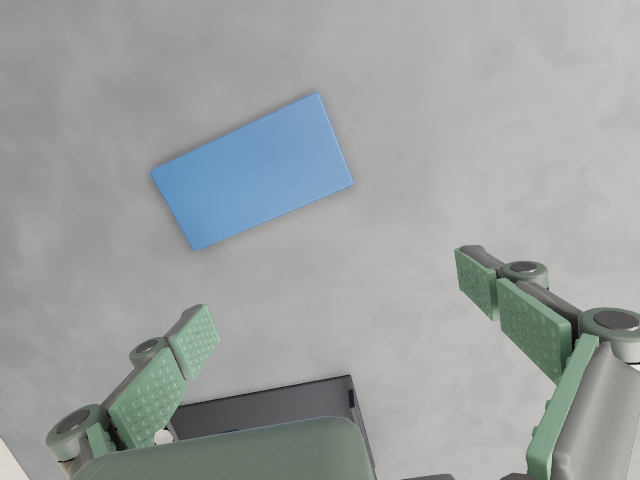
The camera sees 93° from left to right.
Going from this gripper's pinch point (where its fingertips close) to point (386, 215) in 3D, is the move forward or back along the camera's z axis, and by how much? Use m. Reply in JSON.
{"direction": "forward", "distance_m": 0.034}

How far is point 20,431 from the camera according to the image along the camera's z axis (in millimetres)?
269

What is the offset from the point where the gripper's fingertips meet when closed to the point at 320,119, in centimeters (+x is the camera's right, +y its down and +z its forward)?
(-0.5, -10.4, 1.3)

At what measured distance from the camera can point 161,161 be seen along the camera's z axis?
19.9 centimetres

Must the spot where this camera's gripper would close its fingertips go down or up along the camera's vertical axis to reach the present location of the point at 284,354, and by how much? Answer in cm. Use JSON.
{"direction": "down", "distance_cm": 5.8}

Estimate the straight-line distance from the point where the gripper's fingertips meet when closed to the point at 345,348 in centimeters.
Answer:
8.4

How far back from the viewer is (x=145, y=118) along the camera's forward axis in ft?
0.63

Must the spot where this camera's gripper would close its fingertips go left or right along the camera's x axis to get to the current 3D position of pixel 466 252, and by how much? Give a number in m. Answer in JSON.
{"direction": "right", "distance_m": 0.066}

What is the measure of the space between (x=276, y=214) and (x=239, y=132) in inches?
2.17

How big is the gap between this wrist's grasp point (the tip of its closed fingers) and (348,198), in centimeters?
6.8

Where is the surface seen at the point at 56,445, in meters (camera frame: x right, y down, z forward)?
(-0.081, 0.063, 0.093)

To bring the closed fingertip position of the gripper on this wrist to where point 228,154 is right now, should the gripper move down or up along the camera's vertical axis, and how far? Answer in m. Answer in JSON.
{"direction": "up", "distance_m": 0.085}

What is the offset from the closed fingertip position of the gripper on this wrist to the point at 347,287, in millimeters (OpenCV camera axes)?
(14, 3, 50)

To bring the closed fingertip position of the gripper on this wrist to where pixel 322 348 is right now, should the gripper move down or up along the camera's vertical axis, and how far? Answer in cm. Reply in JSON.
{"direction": "down", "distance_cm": 5.3}

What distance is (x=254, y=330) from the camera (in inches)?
9.14

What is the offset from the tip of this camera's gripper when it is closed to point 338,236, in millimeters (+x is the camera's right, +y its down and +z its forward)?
(7, -34, 40)

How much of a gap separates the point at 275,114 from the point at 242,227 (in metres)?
0.07

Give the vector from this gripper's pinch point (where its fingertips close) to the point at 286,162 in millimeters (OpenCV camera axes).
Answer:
(-27, -80, 21)

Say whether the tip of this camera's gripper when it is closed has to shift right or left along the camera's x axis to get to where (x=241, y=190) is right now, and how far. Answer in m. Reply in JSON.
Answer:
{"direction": "left", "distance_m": 0.057}

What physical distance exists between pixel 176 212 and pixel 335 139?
11.5cm
